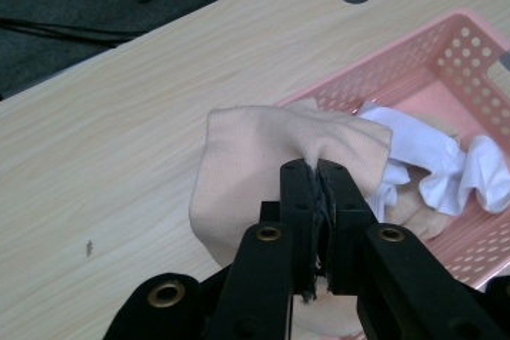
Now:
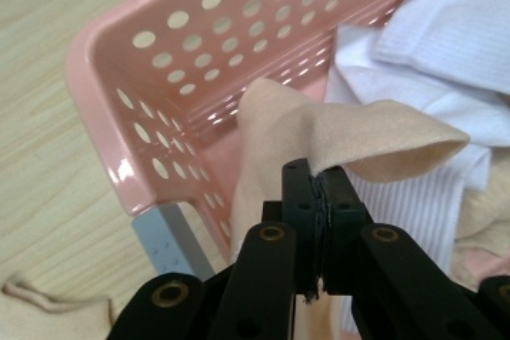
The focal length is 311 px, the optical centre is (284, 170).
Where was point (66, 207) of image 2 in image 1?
[170, 224]
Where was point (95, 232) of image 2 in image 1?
[187, 237]
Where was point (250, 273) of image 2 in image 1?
on the gripper
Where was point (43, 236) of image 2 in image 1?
[156, 240]
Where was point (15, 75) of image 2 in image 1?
[143, 150]
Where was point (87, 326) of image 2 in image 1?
hidden
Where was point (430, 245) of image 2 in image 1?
hidden
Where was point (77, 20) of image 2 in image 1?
[180, 122]
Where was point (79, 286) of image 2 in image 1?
[176, 269]
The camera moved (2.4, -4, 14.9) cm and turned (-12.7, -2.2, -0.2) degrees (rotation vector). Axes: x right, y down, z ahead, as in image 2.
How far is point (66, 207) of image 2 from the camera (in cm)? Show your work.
Match in image 1: (170, 224)
Lens distortion: small
Without the rotation = (170, 224) rotated by (12.7, 2.2, 0.2) degrees = (185, 154)
Disparity in x = 185 - 66 = 119 px
Pixels from centre = 185 - 284 = -99 px
Depth = (focal length * move right - pixels from centre * move ahead) / disparity = (311 * 2.4 - (-99) * 14.9) / 119 = (746.4 - (-1475.1)) / 119 = 2221.5 / 119 = 18.7 cm
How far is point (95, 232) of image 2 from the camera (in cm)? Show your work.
Match in image 1: (187, 237)
Lens distortion: small
Without the rotation = (187, 237) rotated by (12.7, 2.2, 0.2) degrees = (202, 166)
Disparity in x = 202 - 95 = 107 px
Pixels from centre = 202 - 284 = -82 px
Depth = (focal length * move right - pixels from centre * move ahead) / disparity = (311 * 2.4 - (-82) * 14.9) / 107 = (746.4 - (-1221.8)) / 107 = 1968.2 / 107 = 18.4 cm
